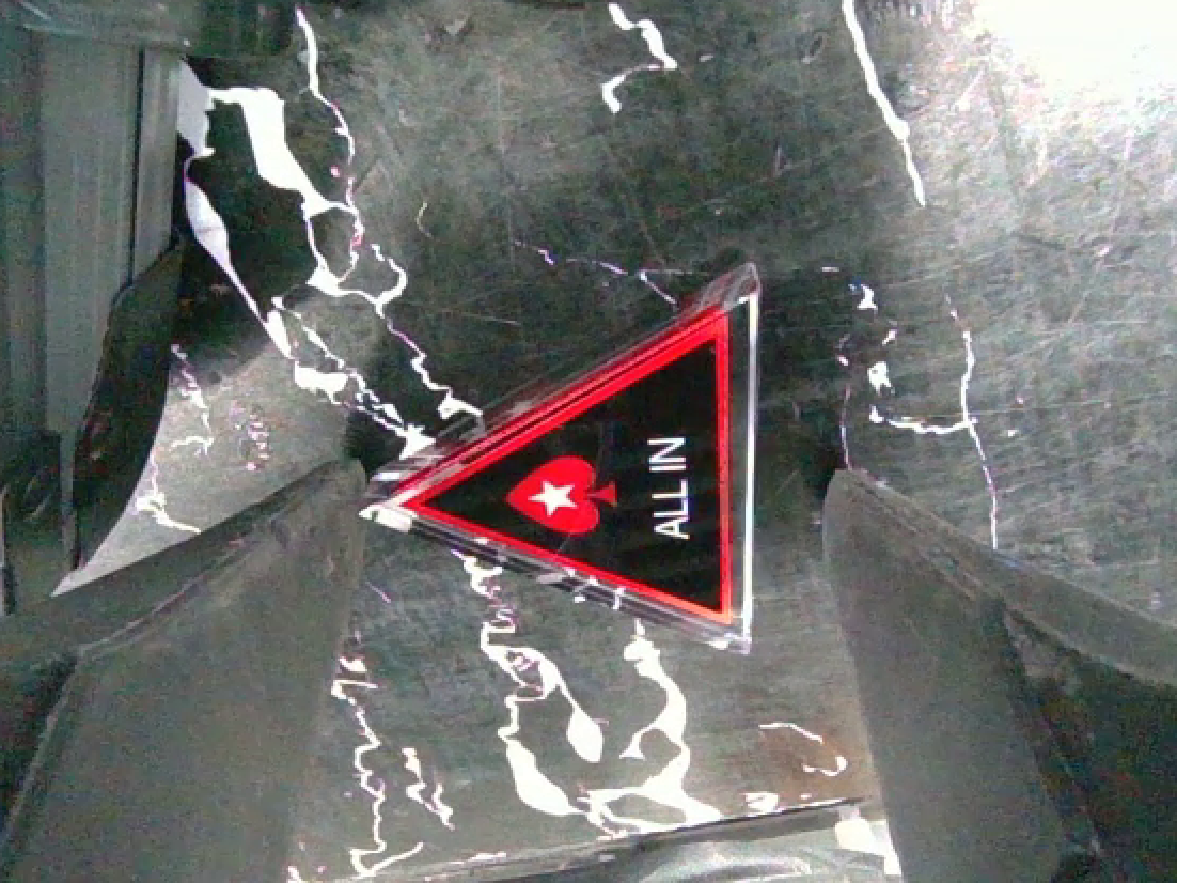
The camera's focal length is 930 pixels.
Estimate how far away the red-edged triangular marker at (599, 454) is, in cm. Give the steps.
Real size ≈ 5.1 cm
Edge pixels: (427, 451), (749, 458)
Apparent size = √((749 − 427)² + (458 − 451)²) = 322 px
Distance from the camera = focal length × real size ÷ apparent size = 930 × 5.1 ÷ 322 = 14.7 cm
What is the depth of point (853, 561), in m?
0.133
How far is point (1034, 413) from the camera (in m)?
0.142
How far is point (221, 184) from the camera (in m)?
0.125
